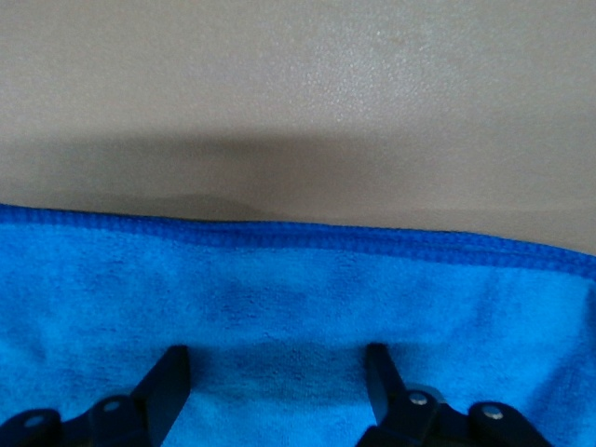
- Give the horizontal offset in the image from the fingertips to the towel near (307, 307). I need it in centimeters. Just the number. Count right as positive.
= 1.3
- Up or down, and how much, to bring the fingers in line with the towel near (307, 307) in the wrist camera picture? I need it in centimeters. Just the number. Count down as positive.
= -3.1
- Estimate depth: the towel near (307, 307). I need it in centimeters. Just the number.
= 13.7
